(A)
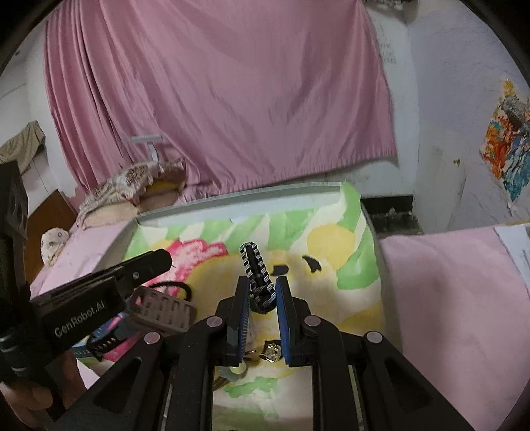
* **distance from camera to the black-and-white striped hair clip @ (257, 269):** 139 mm.
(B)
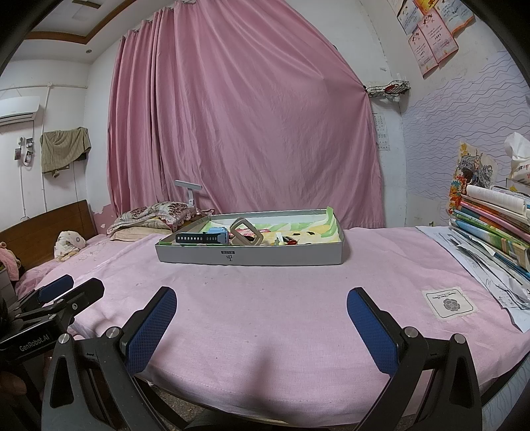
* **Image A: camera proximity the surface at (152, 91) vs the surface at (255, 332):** The surface at (255, 332).
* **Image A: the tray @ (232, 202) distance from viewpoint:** 276 mm.
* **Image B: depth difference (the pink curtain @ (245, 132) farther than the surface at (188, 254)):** 962 mm.
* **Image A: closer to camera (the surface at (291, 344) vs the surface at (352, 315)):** The surface at (291, 344).
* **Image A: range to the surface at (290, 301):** 94 mm.
